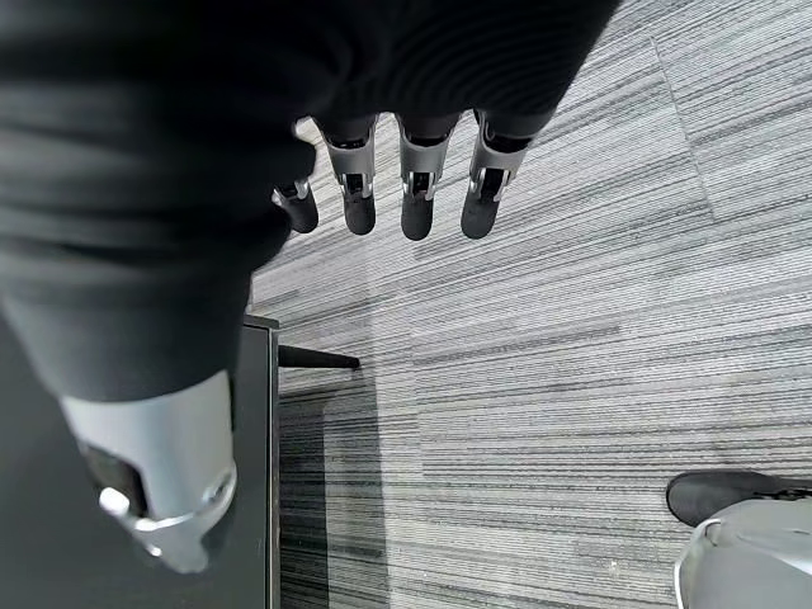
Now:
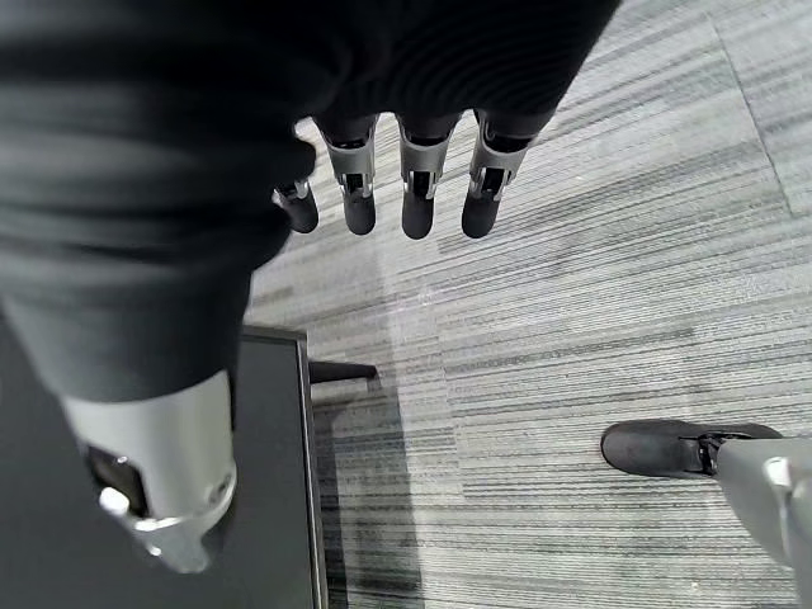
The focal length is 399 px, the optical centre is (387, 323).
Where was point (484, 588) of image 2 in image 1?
[435, 557]
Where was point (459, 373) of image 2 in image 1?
[425, 365]
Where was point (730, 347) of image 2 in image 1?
[651, 343]
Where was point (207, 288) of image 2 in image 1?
on the gripper
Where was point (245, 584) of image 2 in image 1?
hidden
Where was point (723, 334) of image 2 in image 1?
[646, 331]
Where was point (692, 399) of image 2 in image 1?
[616, 390]
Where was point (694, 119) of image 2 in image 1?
[631, 136]
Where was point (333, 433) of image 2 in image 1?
[323, 417]
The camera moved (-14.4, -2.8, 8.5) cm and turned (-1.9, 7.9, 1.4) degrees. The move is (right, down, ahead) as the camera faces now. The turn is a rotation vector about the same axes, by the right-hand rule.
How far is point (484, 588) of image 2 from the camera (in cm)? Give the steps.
Same point in image 1: (435, 557)
Lens distortion: small
Without the rotation = (435, 557) rotated by (1.9, -7.9, -1.4) degrees = (385, 537)
Shift in x = 385 - 484 = -99 px
Pixels from centre = 385 - 387 = -2 px
Depth = (focal length * move right - pixels from centre * move ahead) / shift = (399 * (-14.4) - (-2) * 8.5) / (-99) = (-5745.6 - (-17)) / (-99) = -5728.6 / (-99) = 57.9 cm
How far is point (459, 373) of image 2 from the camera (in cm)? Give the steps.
Same point in image 1: (425, 365)
Lens distortion: small
Without the rotation = (425, 365) rotated by (1.9, -7.9, -1.4) degrees = (371, 351)
Shift in x = 371 - 459 = -88 px
Pixels from centre = 371 - 387 = -16 px
Depth = (focal length * move right - pixels from centre * move ahead) / shift = (399 * (-14.4) - (-16) * 8.5) / (-88) = (-5745.6 - (-136)) / (-88) = -5609.6 / (-88) = 63.7 cm
